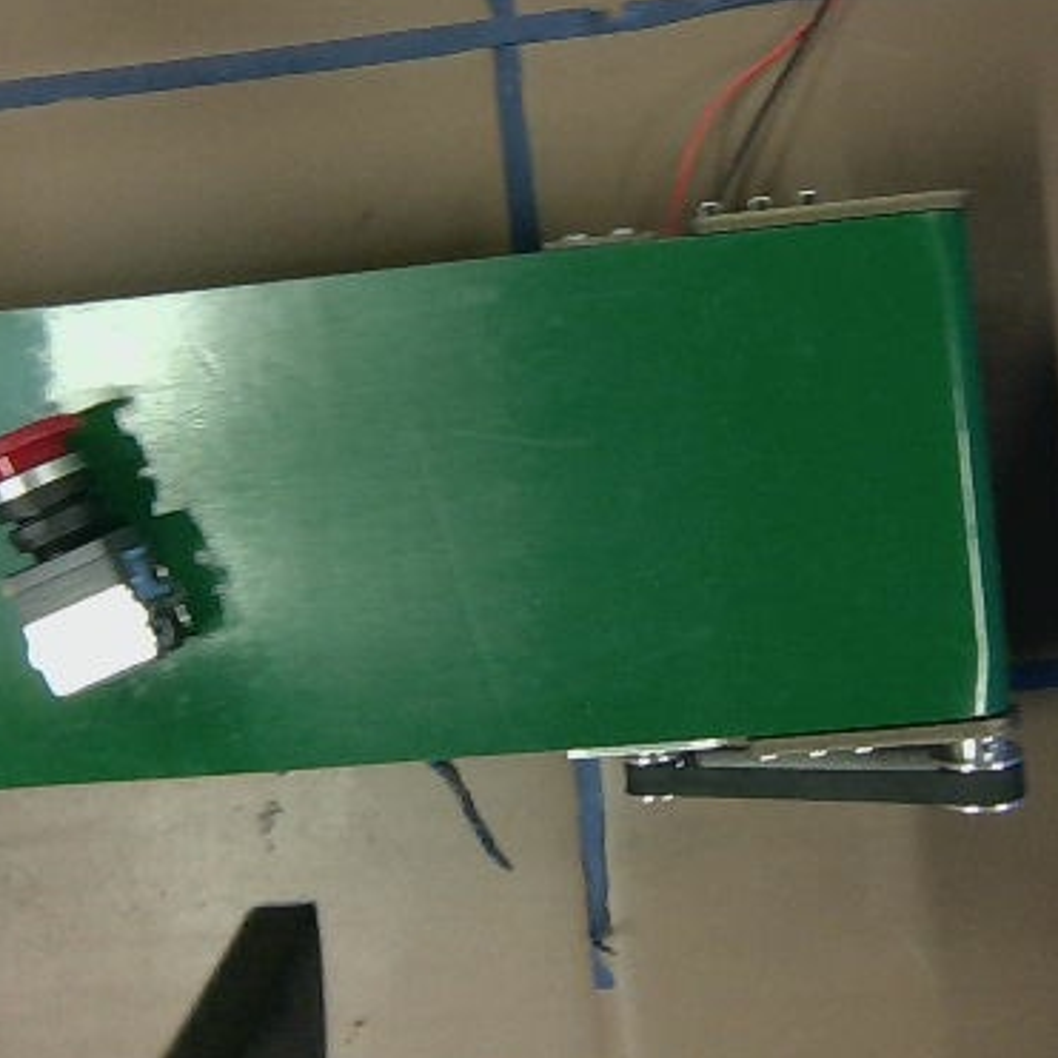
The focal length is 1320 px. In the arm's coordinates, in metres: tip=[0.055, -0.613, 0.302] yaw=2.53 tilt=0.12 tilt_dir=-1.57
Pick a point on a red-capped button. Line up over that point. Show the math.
Red-capped button: at (38, 443)
Going straight down, the gripper lands at: (723, 646)
Error right in the image ≈ -0.202 m
Error up in the image ≈ 0.063 m
Image right, in the arm's axes = (cos(yaw), sin(yaw)) = (cos(2.53), sin(2.53)) = (-0.819, 0.574)
Image up, in the arm's axes = (-sin(yaw), cos(yaw)) = (-0.574, -0.819)
Move = error right * image right + error up * image up = -0.202 * (-0.819, 0.574) + 0.063 * (-0.574, -0.819) = (0.129, -0.168) m
Goal = tip + move = (0.055, -0.613) + (0.129, -0.168) = (0.184, -0.781) m
Length of the move = sqrt(0.129^2 + (-0.168)^2) = 0.212 m
Lined up before moving (within 0.02 m)? 0.212 >= 0.02, so no
